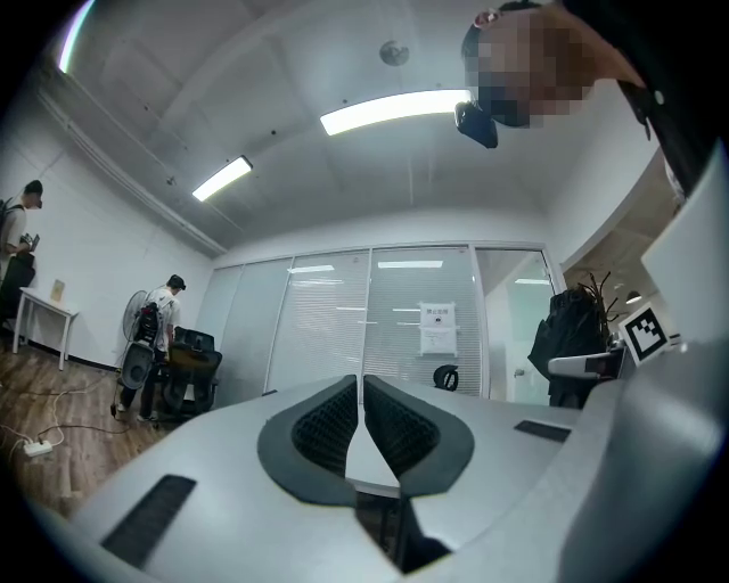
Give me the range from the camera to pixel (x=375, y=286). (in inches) 63.1
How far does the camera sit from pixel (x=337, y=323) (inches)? 62.2
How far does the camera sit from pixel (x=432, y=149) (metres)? 1.576
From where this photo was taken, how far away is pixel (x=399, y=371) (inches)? 50.7
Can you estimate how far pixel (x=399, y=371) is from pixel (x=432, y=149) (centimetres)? 236.4
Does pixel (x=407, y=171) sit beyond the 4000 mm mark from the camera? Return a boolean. False
